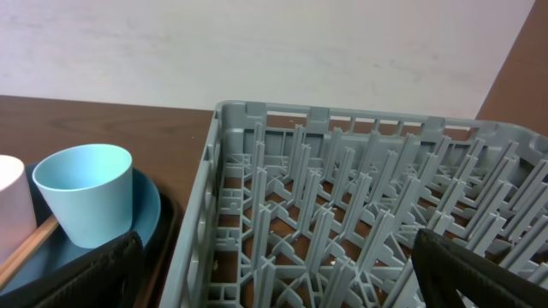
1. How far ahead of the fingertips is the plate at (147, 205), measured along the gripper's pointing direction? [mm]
approximately 171 millimetres
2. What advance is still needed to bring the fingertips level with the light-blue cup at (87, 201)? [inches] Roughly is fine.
approximately 5 inches
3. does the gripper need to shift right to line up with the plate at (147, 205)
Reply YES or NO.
NO
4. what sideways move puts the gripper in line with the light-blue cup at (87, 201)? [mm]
155 millimetres left
